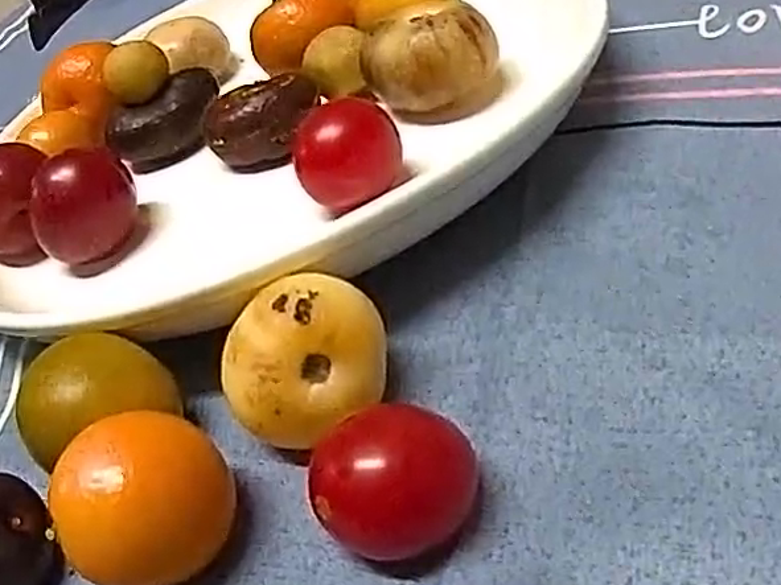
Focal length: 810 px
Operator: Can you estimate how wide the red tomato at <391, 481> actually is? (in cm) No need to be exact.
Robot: 3 cm.
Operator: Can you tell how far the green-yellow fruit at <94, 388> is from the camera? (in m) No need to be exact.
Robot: 0.18 m.
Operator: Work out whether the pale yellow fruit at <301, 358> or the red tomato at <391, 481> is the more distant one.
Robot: The pale yellow fruit.
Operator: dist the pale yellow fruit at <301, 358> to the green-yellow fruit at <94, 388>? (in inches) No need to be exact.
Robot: 2 in.
